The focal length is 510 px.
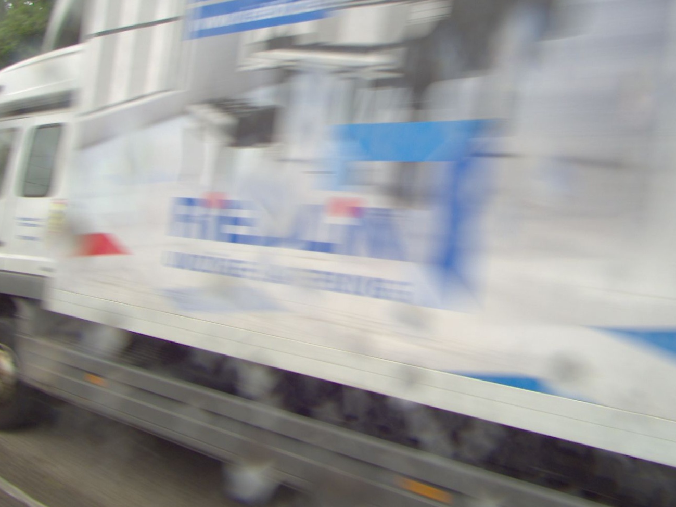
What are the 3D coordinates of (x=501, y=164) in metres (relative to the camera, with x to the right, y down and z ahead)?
(0.68, -0.35, 2.11)

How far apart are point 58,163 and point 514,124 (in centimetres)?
333

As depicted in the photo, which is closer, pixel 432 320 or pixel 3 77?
pixel 432 320

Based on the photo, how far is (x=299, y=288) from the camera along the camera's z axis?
98.0 inches

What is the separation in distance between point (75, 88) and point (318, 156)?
2012 mm

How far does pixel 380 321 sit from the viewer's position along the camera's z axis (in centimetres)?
227

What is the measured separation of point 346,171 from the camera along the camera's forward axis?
2.46 m

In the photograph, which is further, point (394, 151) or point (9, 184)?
point (9, 184)

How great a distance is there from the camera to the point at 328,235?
2.48m

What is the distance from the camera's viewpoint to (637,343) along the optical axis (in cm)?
178

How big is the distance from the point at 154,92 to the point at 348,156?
4.80ft

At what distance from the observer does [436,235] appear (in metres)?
2.21

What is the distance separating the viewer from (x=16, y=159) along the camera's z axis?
4.26m

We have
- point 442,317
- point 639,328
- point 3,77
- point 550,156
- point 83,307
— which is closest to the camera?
point 639,328

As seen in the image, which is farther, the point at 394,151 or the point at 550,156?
the point at 394,151

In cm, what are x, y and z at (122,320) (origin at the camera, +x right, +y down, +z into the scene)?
(-129, 39, 312)

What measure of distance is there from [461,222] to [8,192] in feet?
12.5

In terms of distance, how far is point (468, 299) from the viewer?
2.11 m

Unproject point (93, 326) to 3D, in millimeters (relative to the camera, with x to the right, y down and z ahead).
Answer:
(-1611, 467, 3436)

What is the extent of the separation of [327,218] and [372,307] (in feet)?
1.56

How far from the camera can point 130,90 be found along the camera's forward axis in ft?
11.1

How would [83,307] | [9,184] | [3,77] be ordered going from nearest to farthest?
[83,307] → [9,184] → [3,77]

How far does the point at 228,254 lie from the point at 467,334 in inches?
52.0
